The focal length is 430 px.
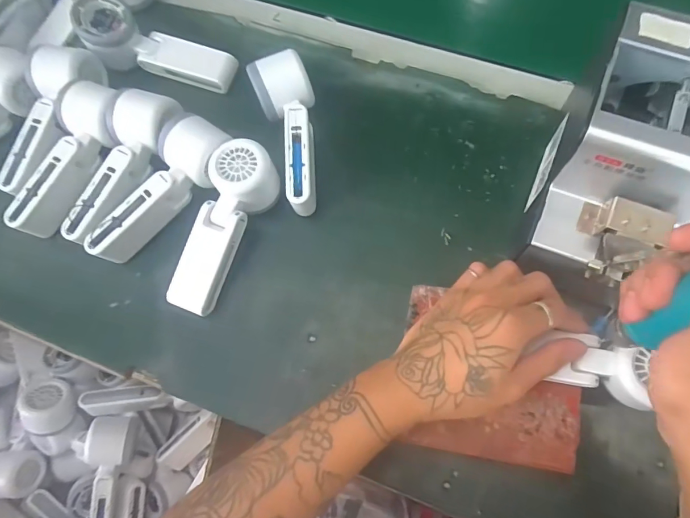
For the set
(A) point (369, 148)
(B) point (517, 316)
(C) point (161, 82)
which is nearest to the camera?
(B) point (517, 316)

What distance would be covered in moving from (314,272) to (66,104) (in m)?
0.292

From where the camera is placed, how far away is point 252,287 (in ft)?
1.372

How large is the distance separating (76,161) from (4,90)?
0.118 m

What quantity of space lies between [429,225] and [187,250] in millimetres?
231

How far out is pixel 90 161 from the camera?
462mm

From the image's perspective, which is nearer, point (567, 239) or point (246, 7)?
point (567, 239)

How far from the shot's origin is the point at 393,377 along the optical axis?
0.296m

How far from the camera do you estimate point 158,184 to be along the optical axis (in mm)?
422

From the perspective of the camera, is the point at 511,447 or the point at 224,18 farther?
the point at 224,18

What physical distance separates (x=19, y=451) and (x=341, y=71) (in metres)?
0.643

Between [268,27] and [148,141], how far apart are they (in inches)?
7.67

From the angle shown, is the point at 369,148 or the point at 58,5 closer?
the point at 369,148

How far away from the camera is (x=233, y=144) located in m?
0.411

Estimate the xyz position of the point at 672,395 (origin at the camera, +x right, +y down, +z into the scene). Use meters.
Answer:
(0.163, 0.068, 0.196)

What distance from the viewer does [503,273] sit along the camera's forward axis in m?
0.324

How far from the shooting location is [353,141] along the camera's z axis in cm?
45.8

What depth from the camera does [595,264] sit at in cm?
31.5

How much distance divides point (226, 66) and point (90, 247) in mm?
239

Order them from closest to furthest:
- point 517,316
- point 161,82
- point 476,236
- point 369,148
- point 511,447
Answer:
point 517,316, point 511,447, point 476,236, point 369,148, point 161,82

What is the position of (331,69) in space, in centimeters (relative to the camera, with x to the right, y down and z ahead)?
(-1.3, -20.5, 47.5)

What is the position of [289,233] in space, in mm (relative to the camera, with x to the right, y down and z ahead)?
(-53, -25, 432)

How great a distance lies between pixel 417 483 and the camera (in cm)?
36.5
